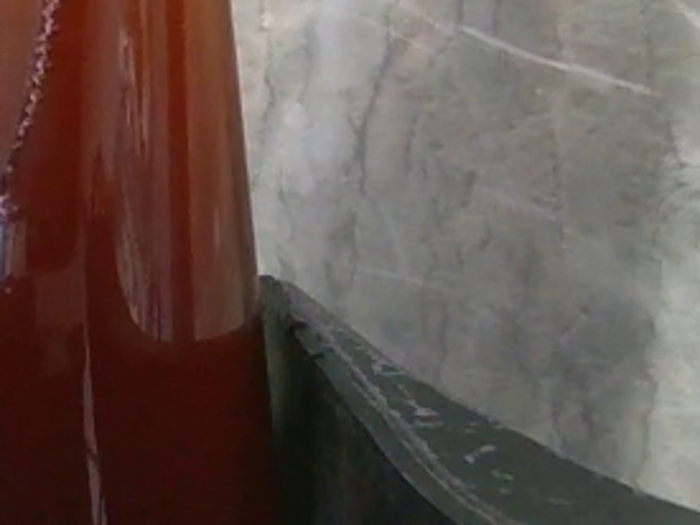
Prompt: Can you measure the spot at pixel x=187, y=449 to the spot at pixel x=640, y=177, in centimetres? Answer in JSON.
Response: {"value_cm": 9.9}

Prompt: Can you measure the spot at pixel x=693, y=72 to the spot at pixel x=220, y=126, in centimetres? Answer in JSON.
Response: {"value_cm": 9.5}

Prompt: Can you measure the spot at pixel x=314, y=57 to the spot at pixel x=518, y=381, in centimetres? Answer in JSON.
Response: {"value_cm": 6.5}

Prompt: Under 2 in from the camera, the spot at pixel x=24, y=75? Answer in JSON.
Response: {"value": false}

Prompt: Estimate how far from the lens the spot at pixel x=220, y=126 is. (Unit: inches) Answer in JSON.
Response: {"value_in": 4.2}

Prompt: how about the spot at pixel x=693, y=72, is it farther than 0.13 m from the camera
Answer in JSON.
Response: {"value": true}

